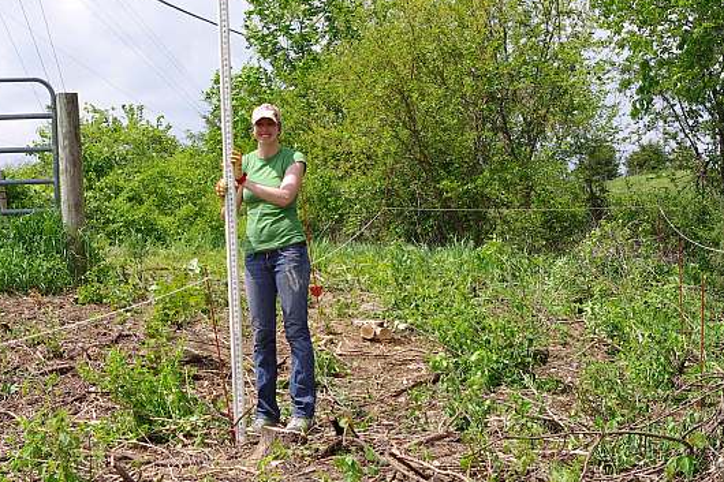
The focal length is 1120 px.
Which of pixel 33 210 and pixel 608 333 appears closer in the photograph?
pixel 608 333

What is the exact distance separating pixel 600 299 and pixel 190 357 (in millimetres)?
3991

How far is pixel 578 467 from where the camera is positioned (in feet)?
17.2

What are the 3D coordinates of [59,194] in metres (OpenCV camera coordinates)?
(-3.02, -0.46, 11.18)

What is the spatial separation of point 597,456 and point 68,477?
256 cm

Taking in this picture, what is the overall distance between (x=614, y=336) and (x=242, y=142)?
1375 centimetres

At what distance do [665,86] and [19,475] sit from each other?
1074 cm

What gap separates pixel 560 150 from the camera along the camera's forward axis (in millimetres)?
17501

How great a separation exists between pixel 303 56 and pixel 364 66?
16.2 meters

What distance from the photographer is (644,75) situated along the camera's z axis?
14.3 meters

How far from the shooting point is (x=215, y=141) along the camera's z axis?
22.5 meters

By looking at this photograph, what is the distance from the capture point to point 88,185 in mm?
19436

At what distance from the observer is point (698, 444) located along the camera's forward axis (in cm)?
522

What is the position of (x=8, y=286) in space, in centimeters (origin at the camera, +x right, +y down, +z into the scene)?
(-318, 41, 1008)

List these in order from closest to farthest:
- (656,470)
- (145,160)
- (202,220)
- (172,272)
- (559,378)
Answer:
(656,470) → (559,378) → (172,272) → (202,220) → (145,160)

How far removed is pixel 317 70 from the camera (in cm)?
1952

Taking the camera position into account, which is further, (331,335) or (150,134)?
(150,134)

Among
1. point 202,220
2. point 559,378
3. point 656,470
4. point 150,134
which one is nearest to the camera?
point 656,470

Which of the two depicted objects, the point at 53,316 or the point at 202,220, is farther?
the point at 202,220

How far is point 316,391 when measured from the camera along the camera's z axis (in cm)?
699

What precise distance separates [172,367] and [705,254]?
344 inches

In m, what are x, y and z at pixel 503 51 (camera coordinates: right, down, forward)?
(2.17, -2.92, 17.20)

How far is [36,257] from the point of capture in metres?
10.5
